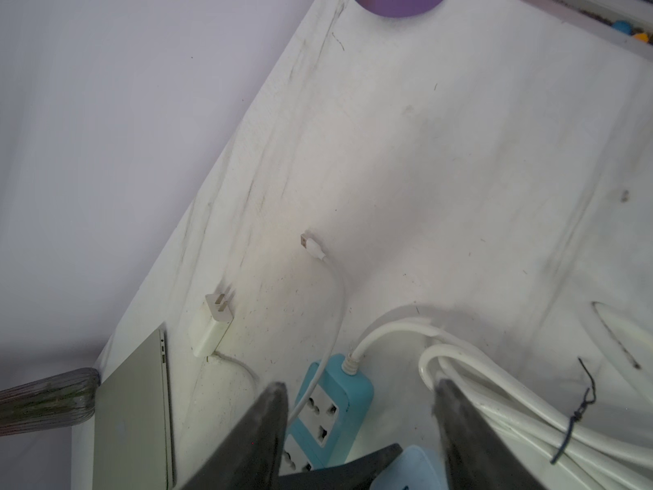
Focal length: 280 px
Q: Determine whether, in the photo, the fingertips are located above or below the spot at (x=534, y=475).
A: Above
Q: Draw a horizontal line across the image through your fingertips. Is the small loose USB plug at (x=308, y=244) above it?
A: Yes
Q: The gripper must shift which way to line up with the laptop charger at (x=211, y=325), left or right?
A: Left
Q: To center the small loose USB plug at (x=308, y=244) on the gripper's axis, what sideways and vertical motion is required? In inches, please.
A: 2.2 in to the left, then 1.8 in down
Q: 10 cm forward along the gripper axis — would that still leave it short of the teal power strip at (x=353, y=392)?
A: No
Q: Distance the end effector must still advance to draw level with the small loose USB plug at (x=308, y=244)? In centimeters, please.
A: ~19.6 cm
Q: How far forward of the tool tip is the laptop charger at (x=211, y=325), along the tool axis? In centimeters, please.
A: ~19.4 cm
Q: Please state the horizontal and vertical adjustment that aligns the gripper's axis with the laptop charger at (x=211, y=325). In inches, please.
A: 7.2 in to the left, then 5.9 in down
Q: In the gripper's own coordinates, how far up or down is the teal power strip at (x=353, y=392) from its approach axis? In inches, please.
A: 4.2 in down
